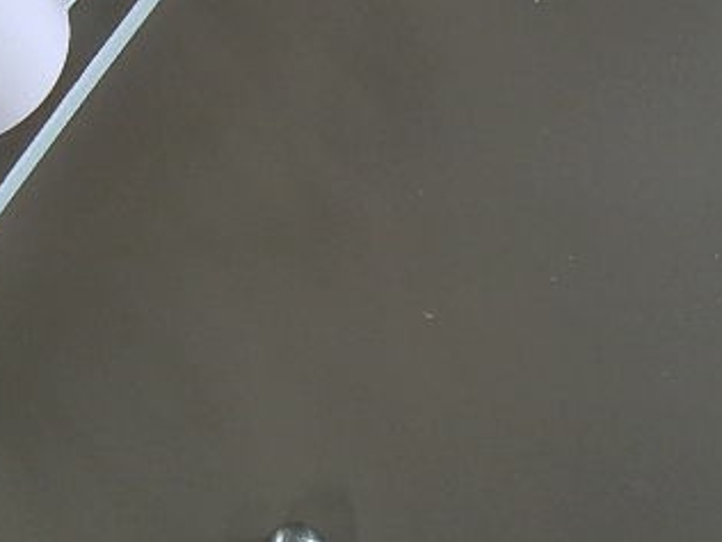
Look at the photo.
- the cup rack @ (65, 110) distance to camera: 42.0 centimeters
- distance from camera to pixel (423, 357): 41.5 centimeters
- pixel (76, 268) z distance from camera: 41.7 centimeters
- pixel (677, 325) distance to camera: 41.6 centimeters
